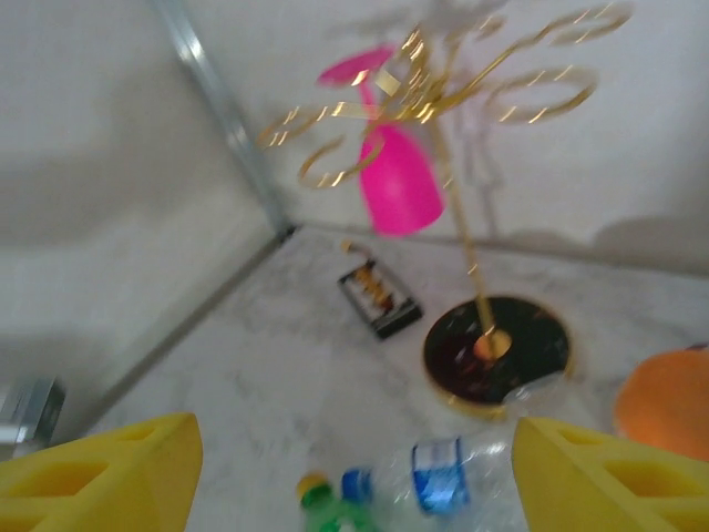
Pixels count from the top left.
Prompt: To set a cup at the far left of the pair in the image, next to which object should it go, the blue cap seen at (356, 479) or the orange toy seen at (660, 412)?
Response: the blue cap

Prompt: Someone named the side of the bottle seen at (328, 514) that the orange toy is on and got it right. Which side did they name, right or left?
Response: right

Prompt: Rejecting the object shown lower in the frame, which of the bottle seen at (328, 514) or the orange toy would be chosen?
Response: the orange toy

